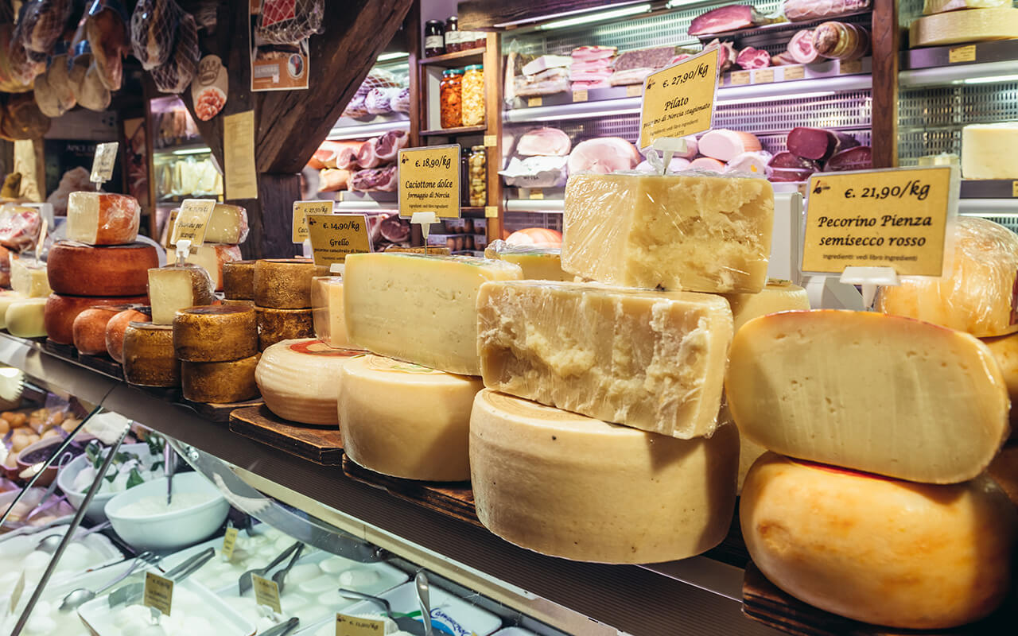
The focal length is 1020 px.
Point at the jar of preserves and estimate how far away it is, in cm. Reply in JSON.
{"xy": [473, 95], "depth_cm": 259.1}
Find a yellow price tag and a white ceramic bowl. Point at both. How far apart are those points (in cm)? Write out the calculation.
Yellow price tag: pixel (880, 219), depth ≈ 79.0 cm
White ceramic bowl: pixel (169, 521), depth ≈ 147.1 cm
Offset in the image plane ≈ 86.1 cm
Depth offset = 147.1 − 79.0 = 68.1 cm
Total distance = √(offset in the image plane² + depth offset²) = √(86.1² + 68.1²) = 109.8 cm
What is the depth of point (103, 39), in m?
2.020
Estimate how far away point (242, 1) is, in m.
1.762
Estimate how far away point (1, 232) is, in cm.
201.4
